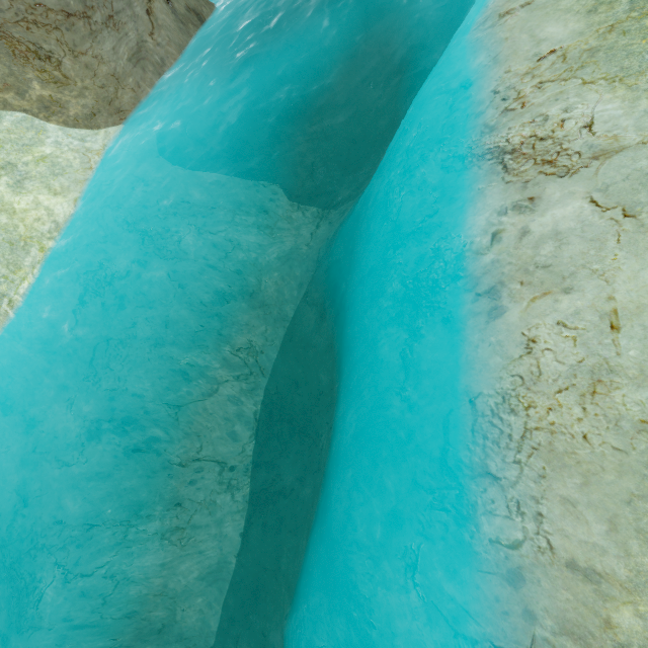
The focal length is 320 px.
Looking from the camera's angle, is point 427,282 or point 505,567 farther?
point 427,282

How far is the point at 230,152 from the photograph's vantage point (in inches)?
524

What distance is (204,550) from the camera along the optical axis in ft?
33.8

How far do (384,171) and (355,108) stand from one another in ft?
30.9

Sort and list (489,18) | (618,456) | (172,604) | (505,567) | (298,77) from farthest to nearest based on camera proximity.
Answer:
(298,77) → (172,604) → (489,18) → (505,567) → (618,456)

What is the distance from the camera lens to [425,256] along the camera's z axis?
545cm

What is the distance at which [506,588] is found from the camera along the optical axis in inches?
131

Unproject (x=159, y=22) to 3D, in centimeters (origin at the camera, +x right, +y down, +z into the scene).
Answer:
(-599, -1096, 1179)

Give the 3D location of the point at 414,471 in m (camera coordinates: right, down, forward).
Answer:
(1.25, 2.04, 4.48)

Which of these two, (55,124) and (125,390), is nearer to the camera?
(125,390)

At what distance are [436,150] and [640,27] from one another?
2913 mm

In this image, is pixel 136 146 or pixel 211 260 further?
pixel 136 146

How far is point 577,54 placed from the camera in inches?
192

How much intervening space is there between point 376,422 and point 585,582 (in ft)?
9.63

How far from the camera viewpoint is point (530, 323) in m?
3.92

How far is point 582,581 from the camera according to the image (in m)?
2.95

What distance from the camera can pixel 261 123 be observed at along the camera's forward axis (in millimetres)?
14141

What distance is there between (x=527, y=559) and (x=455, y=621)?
1.15 m

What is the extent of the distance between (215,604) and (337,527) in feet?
26.3

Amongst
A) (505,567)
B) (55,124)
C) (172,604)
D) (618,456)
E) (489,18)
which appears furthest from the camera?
(55,124)

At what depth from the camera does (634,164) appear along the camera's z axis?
3.92 m

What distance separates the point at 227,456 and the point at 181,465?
153 cm

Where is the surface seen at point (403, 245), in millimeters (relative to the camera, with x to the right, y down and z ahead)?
(1441, -1423, 5875)
